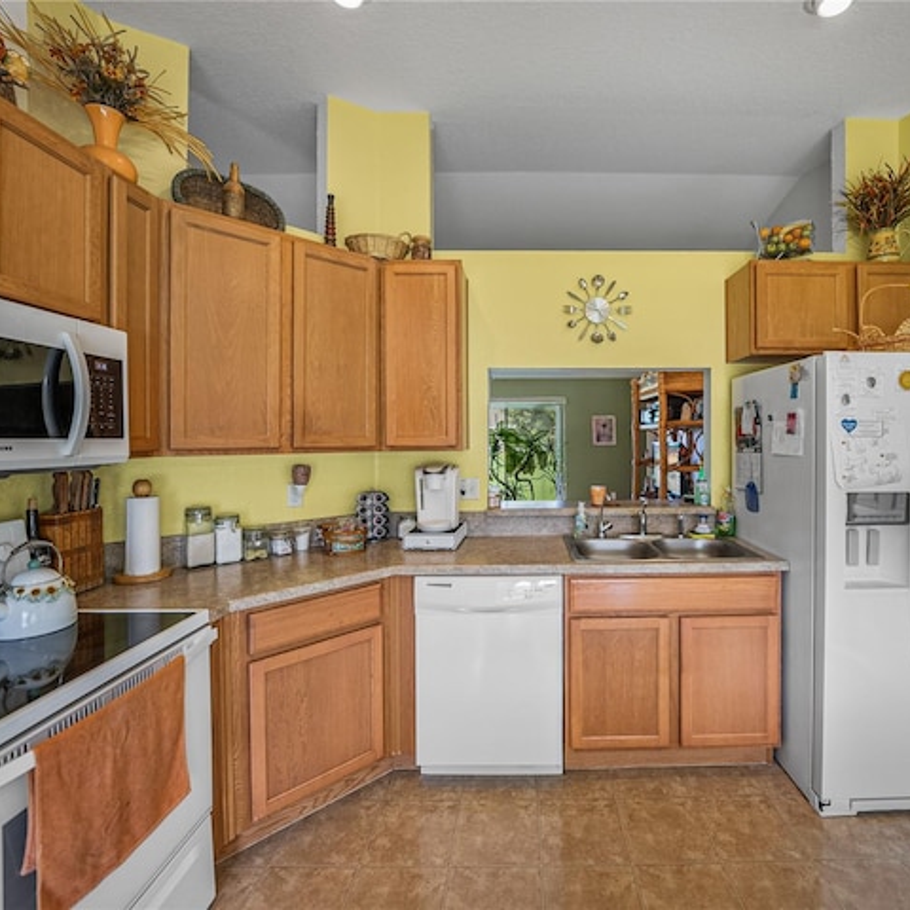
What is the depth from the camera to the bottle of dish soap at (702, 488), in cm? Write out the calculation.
Edges: (702, 467), (702, 506)
Physical size across the line of sight: about 20.9 cm
Size in the image = 506 - 467 = 39 px
Focal length: about 550 px
Distance from the camera = focal length * physical size / size in the image = 550 * 20.9 / 39 = 294.7 cm
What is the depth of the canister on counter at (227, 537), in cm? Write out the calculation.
Edges: (228, 514), (229, 564)
Physical size across the line of sight: about 20.2 cm
Size in the image = sqrt((229 - 228)^2 + (564 - 514)^2) = 50 px
Distance from the camera = focal length * physical size / size in the image = 550 * 20.2 / 50 = 222.2 cm
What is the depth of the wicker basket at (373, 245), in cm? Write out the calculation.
Edges: (344, 245), (410, 247)
Physical size across the line of sight: about 29.9 cm
Size in the image = sqrt((410 - 344)^2 + (247 - 245)^2) = 66 px
Distance from the camera = focal length * physical size / size in the image = 550 * 29.9 / 66 = 249.2 cm
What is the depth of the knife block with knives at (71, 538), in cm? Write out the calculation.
Edges: (75, 469), (80, 592)
Physical size across the line of sight: about 40.5 cm
Size in the image = sqrt((80 - 75)^2 + (592 - 469)^2) = 123 px
Distance from the camera = focal length * physical size / size in the image = 550 * 40.5 / 123 = 181.1 cm
